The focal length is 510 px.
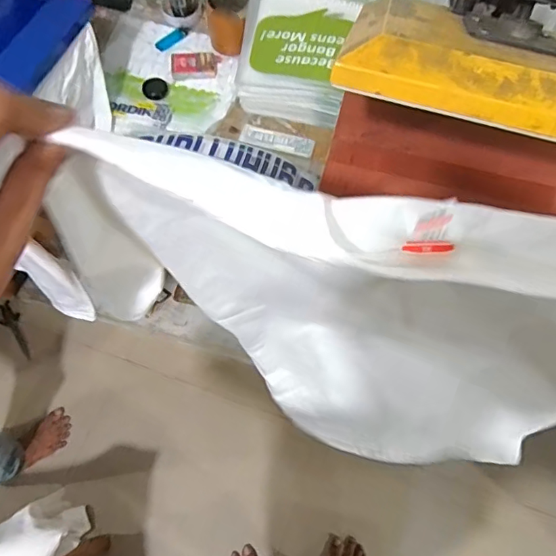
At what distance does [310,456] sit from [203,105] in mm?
945

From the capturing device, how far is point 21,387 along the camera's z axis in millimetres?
1522

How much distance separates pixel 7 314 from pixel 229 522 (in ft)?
2.918

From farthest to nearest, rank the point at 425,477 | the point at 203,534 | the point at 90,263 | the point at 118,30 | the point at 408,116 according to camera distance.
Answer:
the point at 425,477 > the point at 203,534 > the point at 118,30 > the point at 408,116 > the point at 90,263

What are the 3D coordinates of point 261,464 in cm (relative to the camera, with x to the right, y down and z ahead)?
(-4.4, 50.8, 141.7)

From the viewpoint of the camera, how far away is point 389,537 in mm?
1321

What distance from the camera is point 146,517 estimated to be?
1399mm

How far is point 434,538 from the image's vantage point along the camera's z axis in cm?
149.0

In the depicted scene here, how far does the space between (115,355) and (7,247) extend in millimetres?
1343

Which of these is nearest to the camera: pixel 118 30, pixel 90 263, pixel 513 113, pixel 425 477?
pixel 90 263

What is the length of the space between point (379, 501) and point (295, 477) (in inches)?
8.97

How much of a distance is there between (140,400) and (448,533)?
97.2 centimetres

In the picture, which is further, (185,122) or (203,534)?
(203,534)

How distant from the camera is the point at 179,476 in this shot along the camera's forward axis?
56.76 inches

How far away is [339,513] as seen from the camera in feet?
4.486

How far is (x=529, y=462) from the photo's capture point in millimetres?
1469

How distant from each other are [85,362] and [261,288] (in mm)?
1161

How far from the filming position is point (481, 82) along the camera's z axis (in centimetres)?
47.1

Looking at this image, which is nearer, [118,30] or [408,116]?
[408,116]

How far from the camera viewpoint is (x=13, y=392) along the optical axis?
1516mm

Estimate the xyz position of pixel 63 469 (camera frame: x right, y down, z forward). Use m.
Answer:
(-0.585, 0.521, 1.437)

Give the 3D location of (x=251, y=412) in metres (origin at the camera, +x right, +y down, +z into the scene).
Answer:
(-0.074, 0.381, 1.466)
